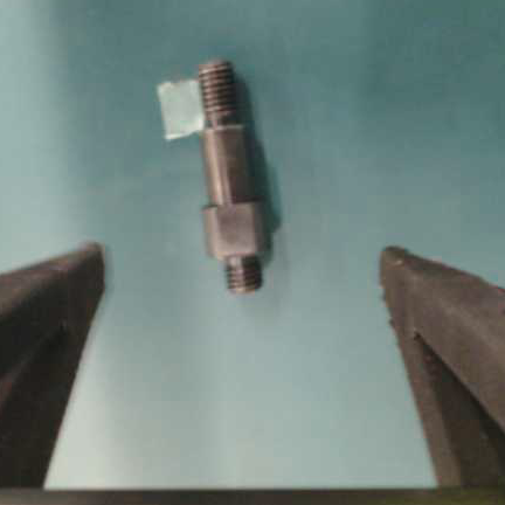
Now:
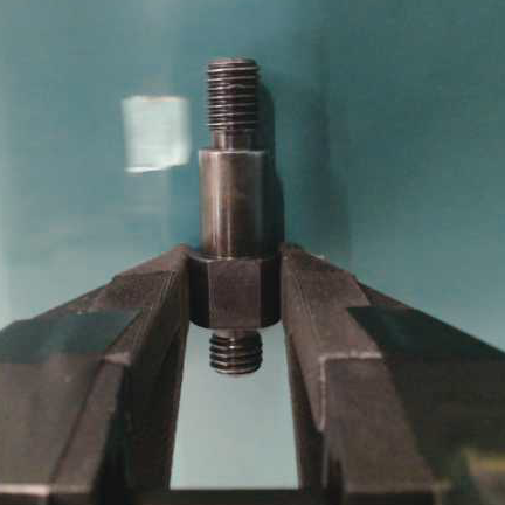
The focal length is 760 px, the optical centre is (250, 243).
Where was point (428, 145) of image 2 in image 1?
[338, 123]
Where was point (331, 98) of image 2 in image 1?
[262, 95]
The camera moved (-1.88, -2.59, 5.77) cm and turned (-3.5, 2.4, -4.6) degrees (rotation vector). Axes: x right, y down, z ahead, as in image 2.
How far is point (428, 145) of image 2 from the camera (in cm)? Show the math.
Same point in image 1: (338, 123)
Lens distortion: small
Corrected for the turn = (338, 123) rotated by (3.5, -2.4, 4.6) degrees = (318, 82)
Shift in x = 318 - 428 = -110 px
Pixels from centre = 318 - 250 = 68 px
Depth = (focal length × move right - pixels from centre × move ahead) / shift = (760 × (-1.88) - 68 × 5.77) / (-110) = (-1428.8 - 392.36) / (-110) = -1821.16 / (-110) = 16.6 cm
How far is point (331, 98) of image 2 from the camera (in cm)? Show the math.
Same point in image 1: (262, 95)
Lens distortion: small
Corrected for the turn = (262, 95) rotated by (3.5, -2.4, 4.6) degrees = (244, 46)
Shift in x = 244 - 331 = -87 px
Pixels from centre = 244 - 250 = -6 px
Depth = (focal length × move right - pixels from centre × move ahead) / shift = (760 × (-1.88) - (-6) × 5.77) / (-87) = (-1428.8 - (-34.62)) / (-87) = -1394.18 / (-87) = 16.0 cm
